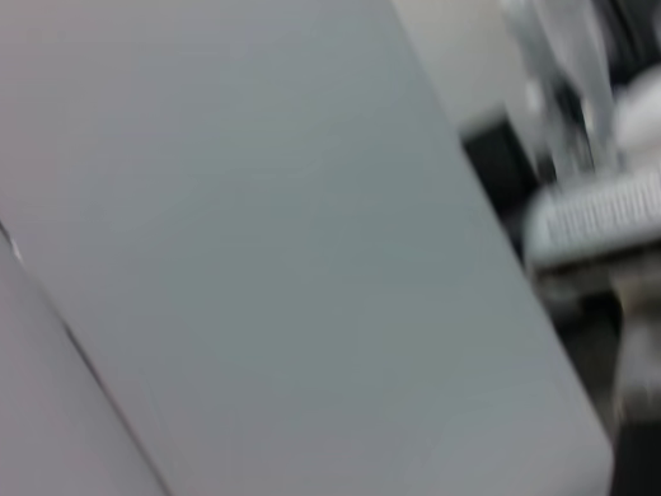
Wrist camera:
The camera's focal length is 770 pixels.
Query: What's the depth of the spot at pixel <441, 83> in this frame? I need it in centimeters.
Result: 264
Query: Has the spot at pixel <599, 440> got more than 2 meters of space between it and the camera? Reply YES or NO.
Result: NO
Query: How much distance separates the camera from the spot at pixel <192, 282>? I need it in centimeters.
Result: 68
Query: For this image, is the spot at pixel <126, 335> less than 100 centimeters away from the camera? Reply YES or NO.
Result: YES
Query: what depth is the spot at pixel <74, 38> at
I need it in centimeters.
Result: 64
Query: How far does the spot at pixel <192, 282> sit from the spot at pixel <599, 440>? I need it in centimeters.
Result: 38
